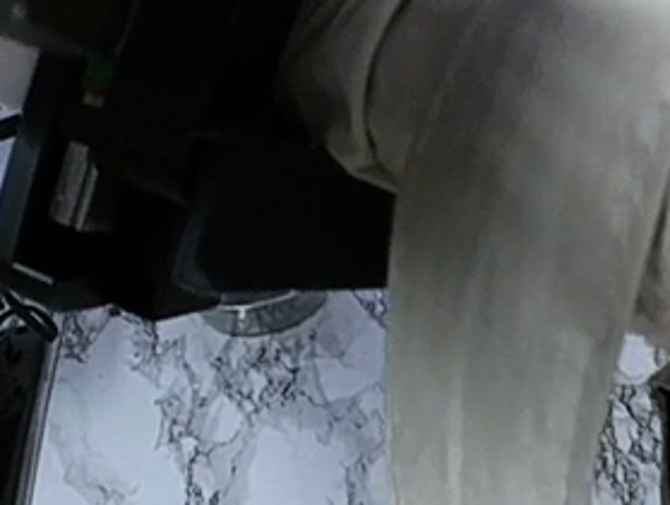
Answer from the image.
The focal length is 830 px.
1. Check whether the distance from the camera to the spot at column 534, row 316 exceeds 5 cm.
Yep.
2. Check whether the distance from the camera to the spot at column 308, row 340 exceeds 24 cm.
Yep.
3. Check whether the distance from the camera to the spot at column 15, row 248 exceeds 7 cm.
Yep.
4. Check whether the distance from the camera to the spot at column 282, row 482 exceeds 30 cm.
Yep.
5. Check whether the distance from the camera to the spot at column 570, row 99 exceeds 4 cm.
Yep.
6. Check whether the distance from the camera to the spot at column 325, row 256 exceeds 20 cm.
Nope.
